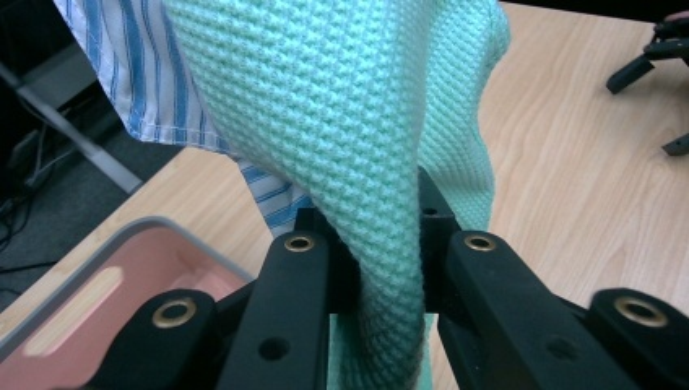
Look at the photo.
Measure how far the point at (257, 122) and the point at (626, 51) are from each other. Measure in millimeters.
My estimate is 523 millimetres.
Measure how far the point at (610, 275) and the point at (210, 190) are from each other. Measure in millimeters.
My estimate is 400 millimetres.
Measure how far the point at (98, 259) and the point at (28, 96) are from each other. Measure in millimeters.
My estimate is 1533 millimetres.
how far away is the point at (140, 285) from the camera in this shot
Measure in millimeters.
Roughly 322 millimetres from the viewpoint.
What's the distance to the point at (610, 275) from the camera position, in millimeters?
Close to 285 millimetres.
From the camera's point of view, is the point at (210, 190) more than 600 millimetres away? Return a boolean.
false
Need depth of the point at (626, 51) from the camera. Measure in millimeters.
Around 423 millimetres.
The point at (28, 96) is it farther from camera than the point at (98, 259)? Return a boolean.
true
